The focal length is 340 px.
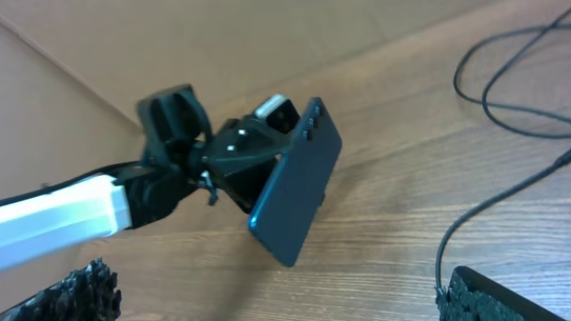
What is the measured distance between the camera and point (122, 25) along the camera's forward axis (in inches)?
30.77

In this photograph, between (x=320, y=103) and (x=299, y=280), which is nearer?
(x=320, y=103)

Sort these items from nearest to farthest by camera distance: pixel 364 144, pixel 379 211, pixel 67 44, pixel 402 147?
pixel 379 211 < pixel 402 147 < pixel 364 144 < pixel 67 44

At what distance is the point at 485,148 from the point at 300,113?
360mm

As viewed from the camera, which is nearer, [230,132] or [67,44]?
[230,132]

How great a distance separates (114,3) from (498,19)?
2.466ft

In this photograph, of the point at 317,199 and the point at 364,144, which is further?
the point at 364,144

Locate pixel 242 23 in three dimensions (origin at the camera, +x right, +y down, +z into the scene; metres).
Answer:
(-0.090, -0.287, 0.711)

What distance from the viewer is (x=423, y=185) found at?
1.547 feet

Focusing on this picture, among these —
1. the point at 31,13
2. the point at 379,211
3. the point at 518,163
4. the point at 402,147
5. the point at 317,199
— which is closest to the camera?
the point at 317,199

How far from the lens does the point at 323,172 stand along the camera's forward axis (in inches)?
13.87

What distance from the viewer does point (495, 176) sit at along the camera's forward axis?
421 mm

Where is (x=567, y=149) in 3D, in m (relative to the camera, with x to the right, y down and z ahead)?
(0.326, -0.012, 0.391)

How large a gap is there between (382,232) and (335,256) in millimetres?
75

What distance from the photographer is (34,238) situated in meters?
0.303

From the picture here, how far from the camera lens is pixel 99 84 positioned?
0.975 metres

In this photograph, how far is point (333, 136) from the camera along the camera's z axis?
369 millimetres

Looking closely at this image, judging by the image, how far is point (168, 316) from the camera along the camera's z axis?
0.620 metres

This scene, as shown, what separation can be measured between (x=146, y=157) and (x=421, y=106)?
0.414 meters

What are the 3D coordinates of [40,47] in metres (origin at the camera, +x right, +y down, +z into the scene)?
(-0.657, -0.302, 0.903)

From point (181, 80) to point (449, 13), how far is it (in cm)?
63.8

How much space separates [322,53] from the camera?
735 millimetres

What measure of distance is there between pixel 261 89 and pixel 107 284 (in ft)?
2.591
